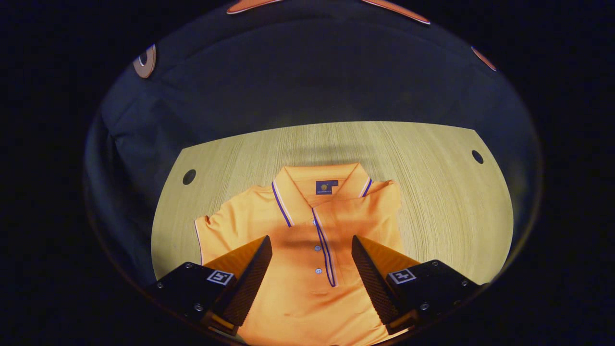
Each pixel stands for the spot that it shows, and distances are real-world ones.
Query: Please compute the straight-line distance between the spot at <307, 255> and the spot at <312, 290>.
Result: ~69 mm
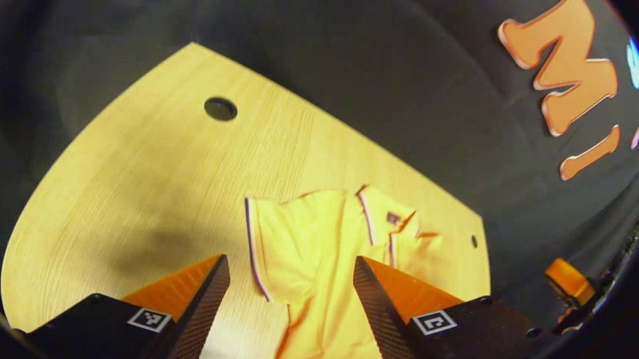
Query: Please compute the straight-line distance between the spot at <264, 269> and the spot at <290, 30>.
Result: ~430 mm
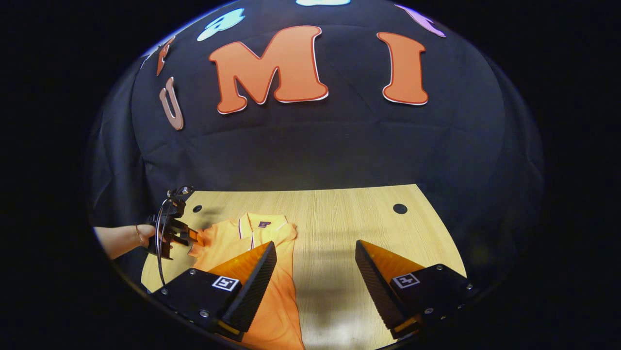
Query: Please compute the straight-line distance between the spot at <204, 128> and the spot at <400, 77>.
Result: ~689 mm
